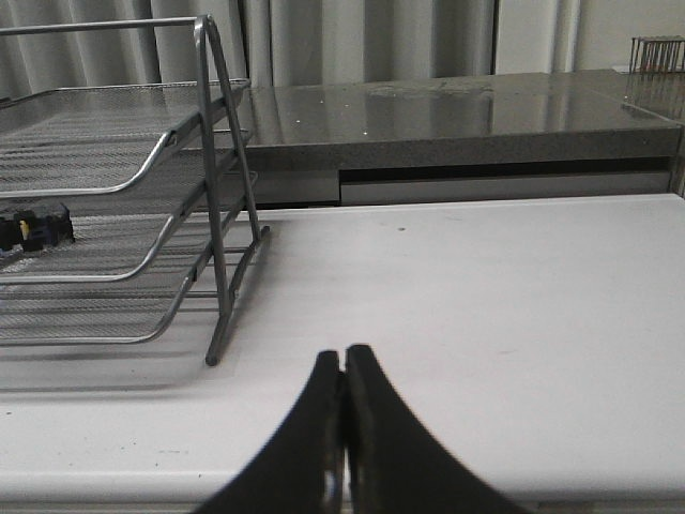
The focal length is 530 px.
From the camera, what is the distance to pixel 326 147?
2.385ft

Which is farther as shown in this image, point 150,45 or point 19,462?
point 150,45

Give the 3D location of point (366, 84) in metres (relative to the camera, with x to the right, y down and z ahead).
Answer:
(0.064, -0.373, 1.229)

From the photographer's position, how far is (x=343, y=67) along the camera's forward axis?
1286 mm

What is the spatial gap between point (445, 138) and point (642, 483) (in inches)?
19.26

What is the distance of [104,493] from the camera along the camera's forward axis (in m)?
0.341

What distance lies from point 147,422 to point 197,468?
0.063 metres

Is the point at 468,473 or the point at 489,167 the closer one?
the point at 468,473

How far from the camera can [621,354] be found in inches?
16.76

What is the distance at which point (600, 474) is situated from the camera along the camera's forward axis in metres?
0.324

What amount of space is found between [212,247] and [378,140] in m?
0.336

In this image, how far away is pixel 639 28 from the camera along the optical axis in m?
1.183

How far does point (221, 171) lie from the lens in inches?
20.23

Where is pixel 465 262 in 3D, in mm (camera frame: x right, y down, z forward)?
(140, 20, 586)

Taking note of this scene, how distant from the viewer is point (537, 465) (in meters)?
0.333

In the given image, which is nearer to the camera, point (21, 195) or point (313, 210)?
point (21, 195)

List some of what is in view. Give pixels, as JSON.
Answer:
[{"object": "rack", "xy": [130, 225]}]

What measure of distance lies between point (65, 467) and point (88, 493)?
0.025 m
